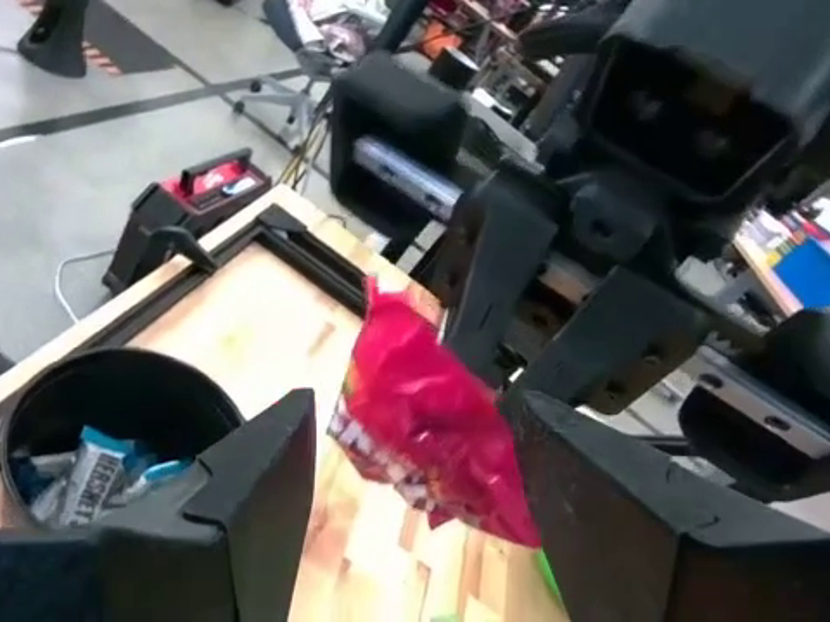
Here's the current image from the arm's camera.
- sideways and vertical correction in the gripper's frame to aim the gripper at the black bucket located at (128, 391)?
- Left: 17.7 centimeters / down: 12.6 centimeters.
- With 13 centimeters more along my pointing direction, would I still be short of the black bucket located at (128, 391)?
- Yes.
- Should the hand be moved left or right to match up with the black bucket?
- Left.
